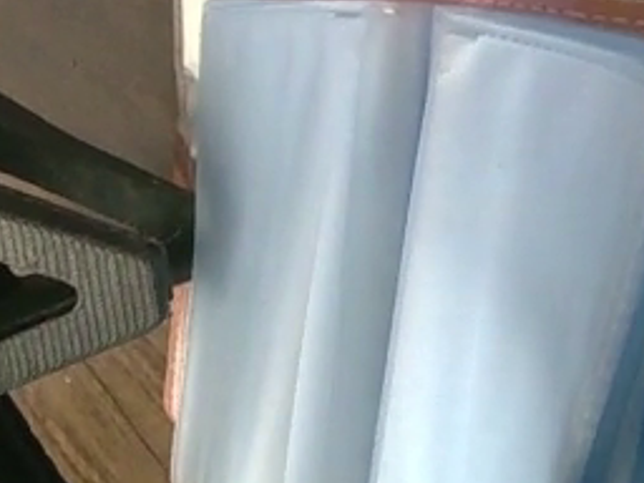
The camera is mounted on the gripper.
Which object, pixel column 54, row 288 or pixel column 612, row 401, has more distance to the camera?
Seen from the camera, of pixel column 54, row 288 and pixel column 612, row 401 the further one is pixel column 54, row 288.
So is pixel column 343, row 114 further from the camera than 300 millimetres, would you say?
No
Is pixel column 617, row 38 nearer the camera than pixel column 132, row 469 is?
Yes
